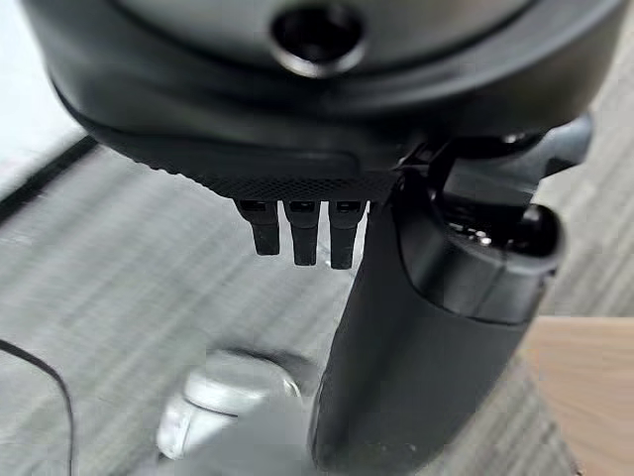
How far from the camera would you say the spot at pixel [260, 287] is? About 47.3cm.
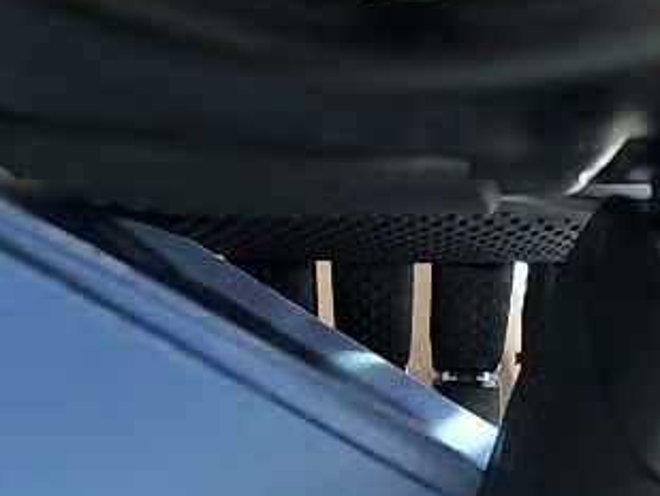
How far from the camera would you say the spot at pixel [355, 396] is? About 8.4cm.
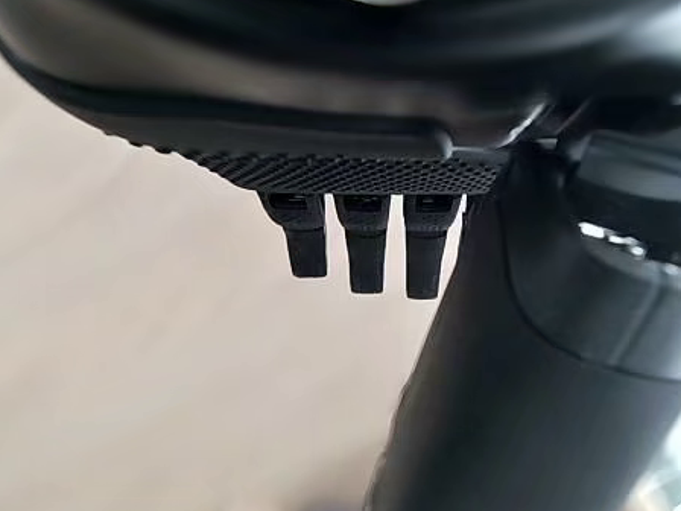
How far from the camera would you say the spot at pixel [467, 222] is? About 7.8cm.
